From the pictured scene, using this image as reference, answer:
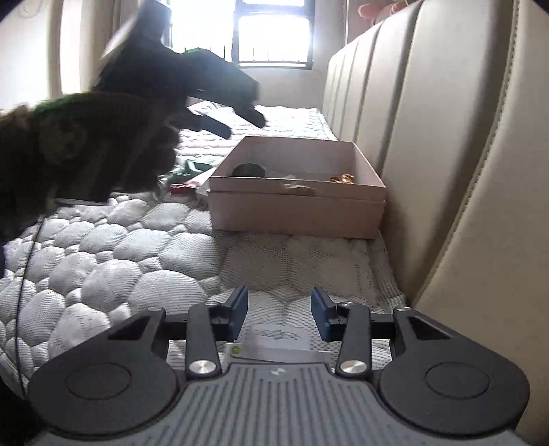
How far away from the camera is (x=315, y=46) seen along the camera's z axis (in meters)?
1.756

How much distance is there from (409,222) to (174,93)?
0.244 m

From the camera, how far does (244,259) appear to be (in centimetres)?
26.8

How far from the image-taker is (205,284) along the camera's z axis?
237 millimetres

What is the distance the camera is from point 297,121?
916mm

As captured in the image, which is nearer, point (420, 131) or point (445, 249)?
point (445, 249)

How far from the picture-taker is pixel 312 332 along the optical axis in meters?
0.187

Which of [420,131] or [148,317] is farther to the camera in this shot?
[420,131]

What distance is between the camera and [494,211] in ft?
0.371

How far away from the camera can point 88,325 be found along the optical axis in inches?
6.50

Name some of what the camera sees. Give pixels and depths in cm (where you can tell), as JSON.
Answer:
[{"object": "toy", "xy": [343, 177]}, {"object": "cup", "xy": [247, 169], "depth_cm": 34.7}, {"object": "white packaged box", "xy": [278, 343]}]

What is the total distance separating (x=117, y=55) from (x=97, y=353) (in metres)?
0.191

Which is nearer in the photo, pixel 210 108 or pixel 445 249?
pixel 445 249

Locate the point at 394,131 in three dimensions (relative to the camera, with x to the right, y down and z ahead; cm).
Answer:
(14.7, -12.6, 28.5)

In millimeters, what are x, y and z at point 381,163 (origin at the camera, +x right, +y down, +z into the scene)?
(146, -96, 338)

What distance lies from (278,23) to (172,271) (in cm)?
234.0

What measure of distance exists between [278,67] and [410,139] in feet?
6.930

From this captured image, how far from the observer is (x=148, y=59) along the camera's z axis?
141 millimetres
